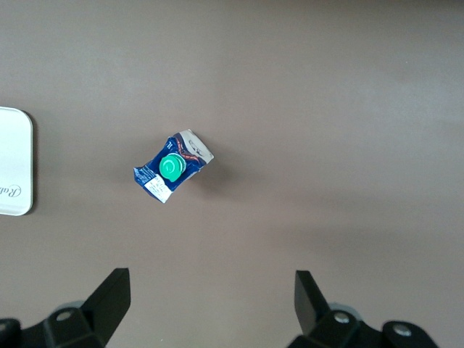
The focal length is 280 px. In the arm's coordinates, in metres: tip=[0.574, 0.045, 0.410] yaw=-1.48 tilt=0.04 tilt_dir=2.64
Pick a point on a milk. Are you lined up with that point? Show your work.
Milk: at (173, 168)
Where the gripper would land: (231, 173)
Gap right in the picture: about -0.071 m
Gap up in the picture: about 0.038 m
Picture right, in the arm's axes = (cos(yaw), sin(yaw)) = (cos(-1.48), sin(-1.48)) = (0.091, -0.996)
Picture up, in the arm's axes = (-sin(yaw), cos(yaw)) = (0.996, 0.091)
Move = gap right * picture right + gap up * picture up = -0.071 * (0.091, -0.996) + 0.038 * (0.996, 0.091) = (0.031, 0.074) m
Goal = tip + move = (0.574, 0.045) + (0.031, 0.074) = (0.605, 0.119) m
Length of the move = sqrt(0.031^2 + 0.074^2) = 0.080 m
Lined up (within 0.02 m)? 0.080 >= 0.02, so no
